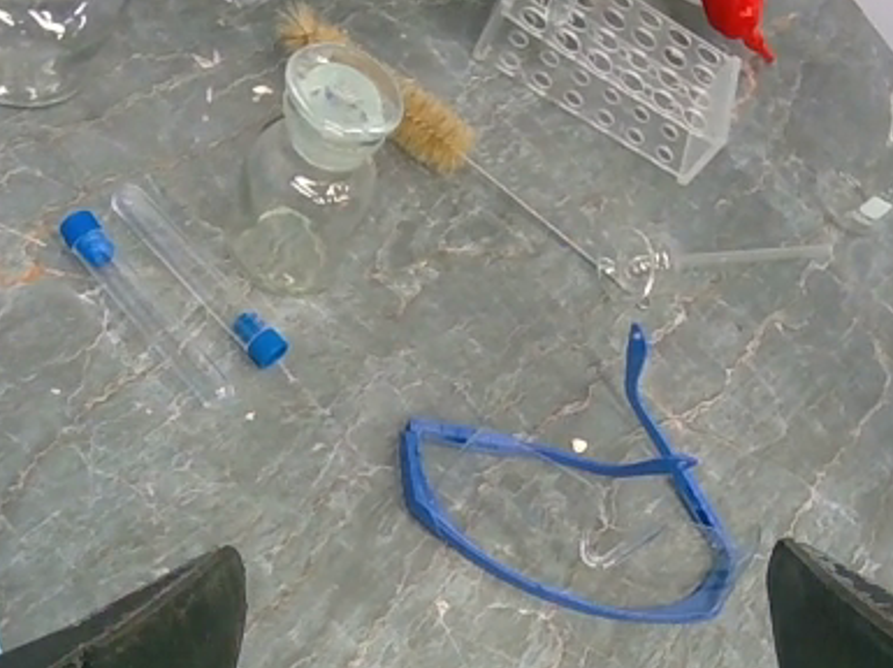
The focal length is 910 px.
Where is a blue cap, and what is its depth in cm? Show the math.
Location: (258, 337)
Endpoints: (236, 317), (277, 358)
Apparent size = √((277 − 236)² + (358 − 317)²) = 58 px
True size ≈ 2.2 cm
Depth = focal length × true size / apparent size = 910 × 2.2 / 58 = 34.5 cm
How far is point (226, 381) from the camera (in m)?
0.32
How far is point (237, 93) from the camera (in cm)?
38.0
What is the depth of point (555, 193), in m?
0.44
